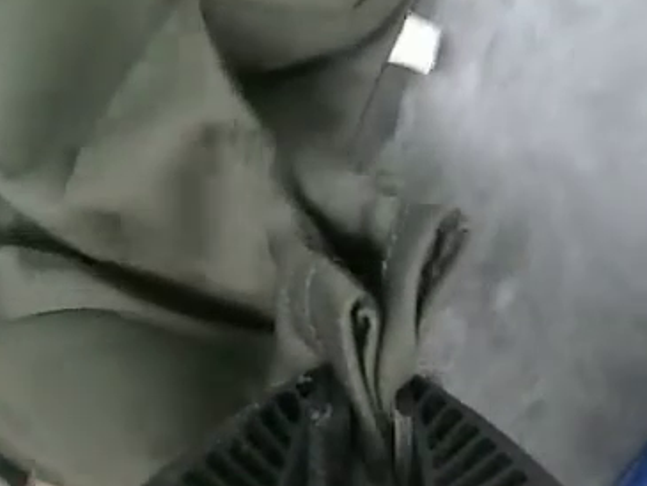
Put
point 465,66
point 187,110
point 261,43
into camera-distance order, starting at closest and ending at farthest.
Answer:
point 187,110 < point 261,43 < point 465,66

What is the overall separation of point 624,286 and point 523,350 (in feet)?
0.142

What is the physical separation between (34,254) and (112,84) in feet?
0.148

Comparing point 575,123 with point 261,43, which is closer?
point 261,43

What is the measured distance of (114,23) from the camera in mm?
204

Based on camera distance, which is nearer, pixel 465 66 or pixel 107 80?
pixel 107 80

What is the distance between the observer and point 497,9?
0.835 ft

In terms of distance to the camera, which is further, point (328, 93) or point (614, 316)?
point (614, 316)

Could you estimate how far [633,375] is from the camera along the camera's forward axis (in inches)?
10.89

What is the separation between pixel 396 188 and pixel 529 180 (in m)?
0.046

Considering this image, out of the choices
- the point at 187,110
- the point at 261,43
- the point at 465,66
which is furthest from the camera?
the point at 465,66

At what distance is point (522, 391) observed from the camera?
10.65 inches

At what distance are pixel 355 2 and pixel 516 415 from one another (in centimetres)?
14.7

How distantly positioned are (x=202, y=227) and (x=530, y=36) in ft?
0.431

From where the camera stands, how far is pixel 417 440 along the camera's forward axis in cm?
11.3

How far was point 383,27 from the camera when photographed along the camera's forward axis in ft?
0.784

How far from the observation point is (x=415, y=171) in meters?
0.257

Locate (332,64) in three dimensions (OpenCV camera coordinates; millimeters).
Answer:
(3, -52, 235)

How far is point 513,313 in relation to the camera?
10.51 inches

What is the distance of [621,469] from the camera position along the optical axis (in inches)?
11.04

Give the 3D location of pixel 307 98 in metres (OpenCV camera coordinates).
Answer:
(-0.004, -0.042, 0.234)

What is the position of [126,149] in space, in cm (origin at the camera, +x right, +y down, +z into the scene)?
(-4.6, -2.2, 19.6)

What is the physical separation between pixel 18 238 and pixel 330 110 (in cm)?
9.0
